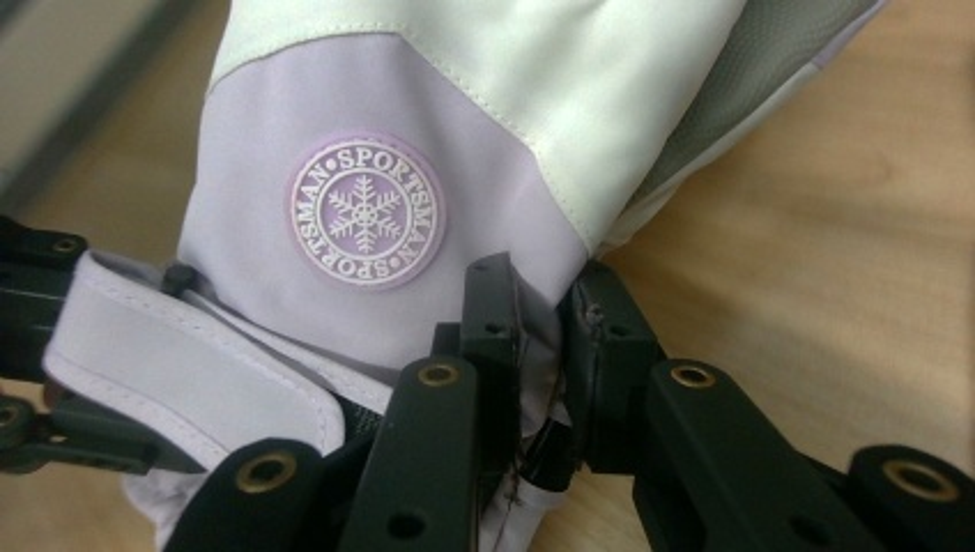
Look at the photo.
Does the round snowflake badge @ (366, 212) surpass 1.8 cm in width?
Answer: Yep.
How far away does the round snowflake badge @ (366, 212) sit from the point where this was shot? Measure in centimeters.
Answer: 9.7 cm.
